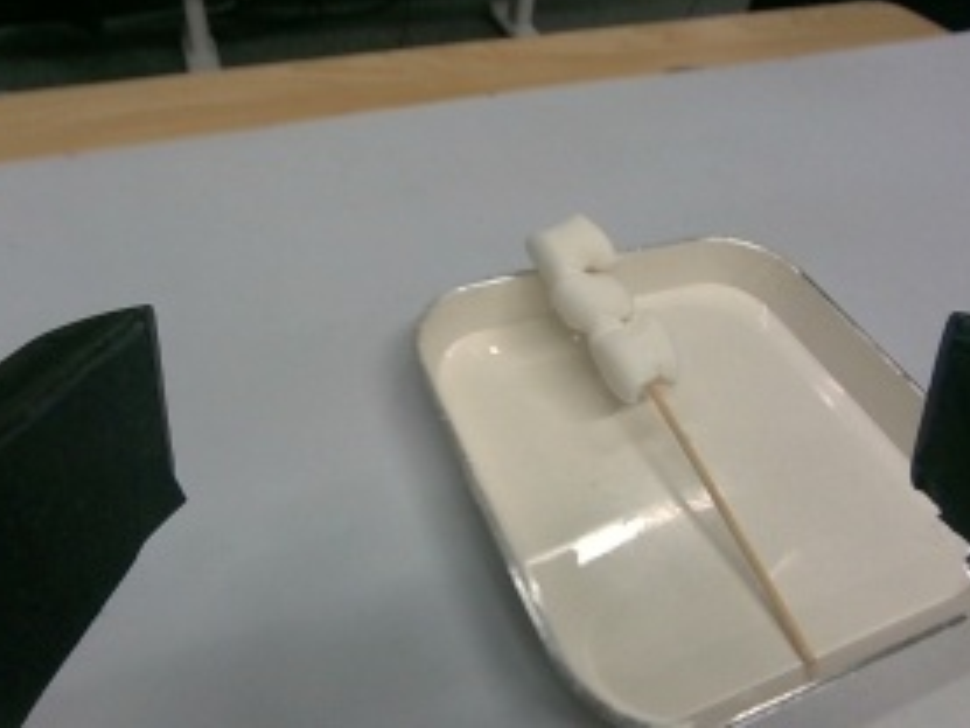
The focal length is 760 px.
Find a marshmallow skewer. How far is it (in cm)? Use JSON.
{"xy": [576, 257], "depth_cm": 25.3}
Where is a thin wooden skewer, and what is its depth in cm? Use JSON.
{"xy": [656, 386], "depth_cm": 24.3}
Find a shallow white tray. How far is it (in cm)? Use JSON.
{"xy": [796, 404], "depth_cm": 25.5}
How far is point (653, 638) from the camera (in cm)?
19.3
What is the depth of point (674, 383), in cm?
25.1
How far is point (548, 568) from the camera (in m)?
0.204
